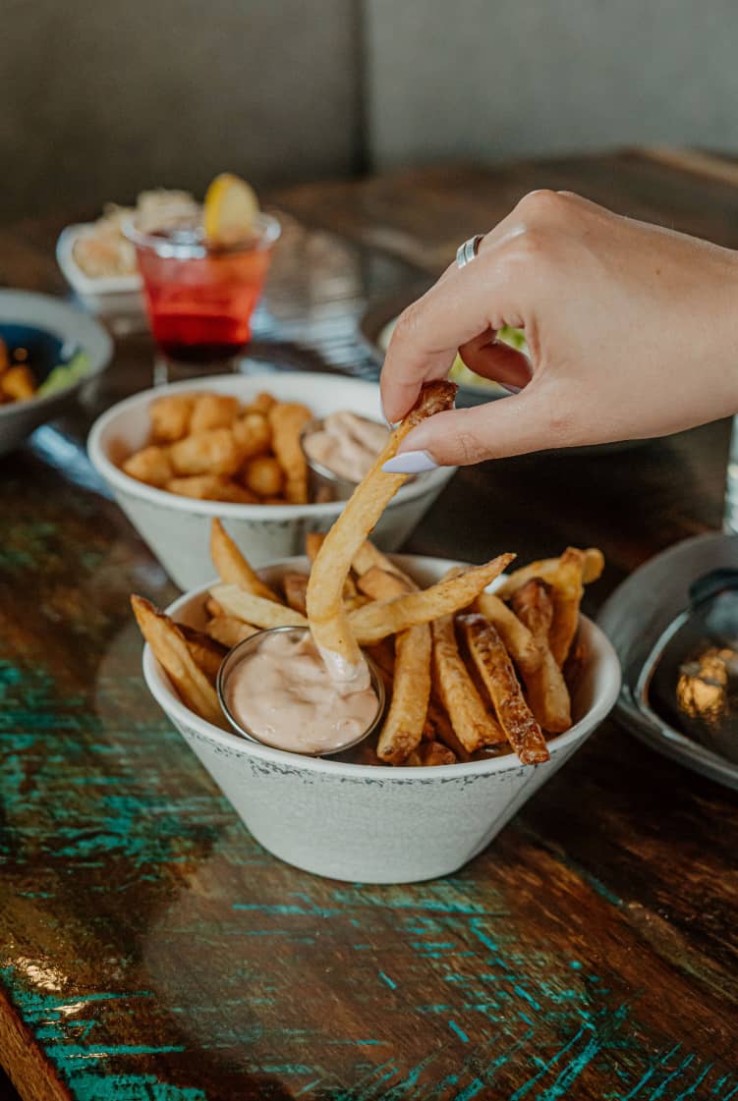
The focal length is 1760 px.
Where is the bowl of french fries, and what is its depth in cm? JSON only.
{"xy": [435, 670], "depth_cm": 58.8}
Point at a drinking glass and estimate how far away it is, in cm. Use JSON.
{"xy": [199, 291], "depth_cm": 89.8}
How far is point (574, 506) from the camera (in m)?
0.84
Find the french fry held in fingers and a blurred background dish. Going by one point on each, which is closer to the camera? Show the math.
French fry held in fingers: pixel (354, 538), depth ~ 55.1 cm
Blurred background dish: pixel (244, 521), depth ~ 70.2 cm
Compare the depths: 55.1 < 70.2
Closer to the camera: french fry held in fingers
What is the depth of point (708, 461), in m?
0.89
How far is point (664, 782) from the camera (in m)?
0.64
